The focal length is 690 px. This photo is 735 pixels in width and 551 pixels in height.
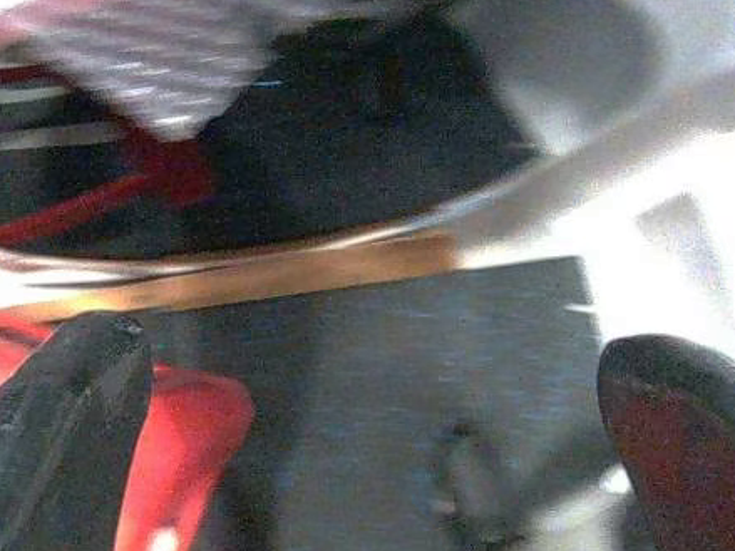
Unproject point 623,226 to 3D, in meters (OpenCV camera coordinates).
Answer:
(0.253, -0.048, 0.700)

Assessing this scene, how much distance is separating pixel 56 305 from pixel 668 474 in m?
0.622

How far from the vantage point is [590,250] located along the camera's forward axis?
74.7 cm

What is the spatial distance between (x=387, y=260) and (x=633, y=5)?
388 mm

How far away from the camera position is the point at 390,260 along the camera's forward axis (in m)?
0.684

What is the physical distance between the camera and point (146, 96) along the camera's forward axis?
26.0cm

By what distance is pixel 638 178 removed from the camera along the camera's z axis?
55.6 cm

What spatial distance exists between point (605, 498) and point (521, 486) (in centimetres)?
26.4

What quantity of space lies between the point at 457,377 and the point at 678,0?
464 millimetres

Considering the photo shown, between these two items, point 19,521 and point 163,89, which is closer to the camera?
point 19,521

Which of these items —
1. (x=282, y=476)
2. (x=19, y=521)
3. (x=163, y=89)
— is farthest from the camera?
(x=282, y=476)

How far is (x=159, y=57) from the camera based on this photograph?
9.50 inches

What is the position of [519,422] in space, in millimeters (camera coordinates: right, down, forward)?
(157, 153, 720)

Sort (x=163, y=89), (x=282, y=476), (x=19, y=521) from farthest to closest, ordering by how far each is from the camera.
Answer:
(x=282, y=476)
(x=163, y=89)
(x=19, y=521)

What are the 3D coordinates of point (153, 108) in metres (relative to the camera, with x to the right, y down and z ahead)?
(-0.087, -0.068, 0.269)

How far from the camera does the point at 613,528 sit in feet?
1.337

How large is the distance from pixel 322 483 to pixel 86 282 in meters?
0.302

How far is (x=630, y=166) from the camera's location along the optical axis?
0.557m

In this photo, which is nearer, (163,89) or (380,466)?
(163,89)

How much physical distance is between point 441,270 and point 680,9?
0.385 m

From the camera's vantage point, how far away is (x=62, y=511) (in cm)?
6.3

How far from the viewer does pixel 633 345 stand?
3.81 inches

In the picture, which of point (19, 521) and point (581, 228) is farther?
point (581, 228)
